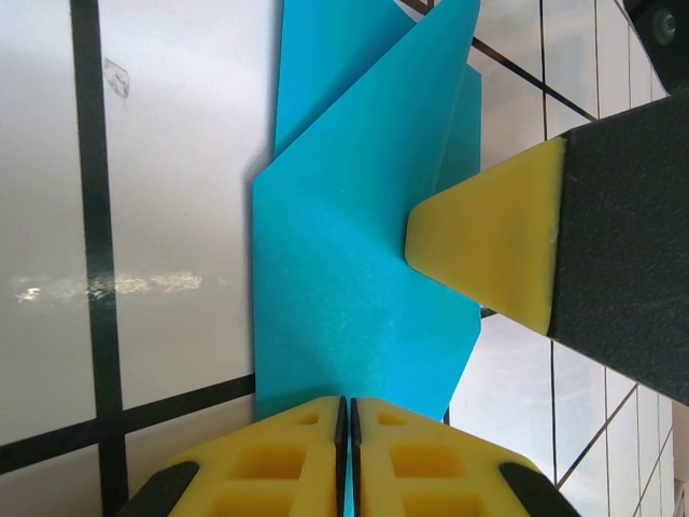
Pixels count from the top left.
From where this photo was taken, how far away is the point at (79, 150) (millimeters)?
65 millimeters
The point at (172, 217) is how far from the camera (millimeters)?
75 millimeters
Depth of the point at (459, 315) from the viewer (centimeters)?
14 centimeters
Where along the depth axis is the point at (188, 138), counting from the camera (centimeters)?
8 centimeters
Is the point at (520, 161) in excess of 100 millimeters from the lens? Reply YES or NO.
NO
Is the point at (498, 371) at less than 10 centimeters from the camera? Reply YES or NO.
NO
